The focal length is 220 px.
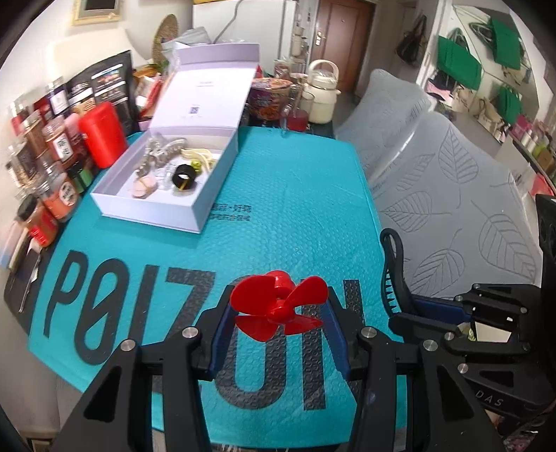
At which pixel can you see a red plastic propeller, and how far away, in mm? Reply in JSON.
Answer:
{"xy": [278, 306], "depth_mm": 95}

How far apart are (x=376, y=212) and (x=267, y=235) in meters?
0.201

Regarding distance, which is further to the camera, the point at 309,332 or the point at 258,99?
the point at 258,99

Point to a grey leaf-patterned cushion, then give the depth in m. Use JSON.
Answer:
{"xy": [454, 194], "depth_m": 0.318}

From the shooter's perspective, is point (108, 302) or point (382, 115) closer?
point (108, 302)

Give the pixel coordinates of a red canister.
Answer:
(102, 134)

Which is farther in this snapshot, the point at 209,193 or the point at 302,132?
the point at 302,132

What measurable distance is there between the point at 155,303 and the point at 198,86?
476 millimetres

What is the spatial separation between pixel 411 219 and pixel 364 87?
3.605m

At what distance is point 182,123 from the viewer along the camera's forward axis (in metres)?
0.404

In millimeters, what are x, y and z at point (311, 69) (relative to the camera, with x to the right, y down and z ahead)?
(91, -421, 464)

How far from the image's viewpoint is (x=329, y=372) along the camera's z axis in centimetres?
20.6

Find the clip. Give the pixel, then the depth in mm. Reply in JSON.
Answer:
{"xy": [394, 264], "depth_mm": 147}

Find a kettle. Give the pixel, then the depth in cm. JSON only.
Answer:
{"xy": [324, 95], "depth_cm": 50.7}

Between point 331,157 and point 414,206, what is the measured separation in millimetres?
213

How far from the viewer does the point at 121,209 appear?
0.292 meters

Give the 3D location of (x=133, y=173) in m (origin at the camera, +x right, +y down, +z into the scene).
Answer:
(-0.315, -0.117, 0.385)

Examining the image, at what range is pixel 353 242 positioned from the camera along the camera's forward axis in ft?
1.073

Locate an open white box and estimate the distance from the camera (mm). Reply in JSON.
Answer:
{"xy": [162, 204], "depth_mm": 273}

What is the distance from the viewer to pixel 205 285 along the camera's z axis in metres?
0.265

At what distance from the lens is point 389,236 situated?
0.171 metres

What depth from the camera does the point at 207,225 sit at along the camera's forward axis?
1.062 ft

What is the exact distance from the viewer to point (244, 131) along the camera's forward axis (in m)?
0.489
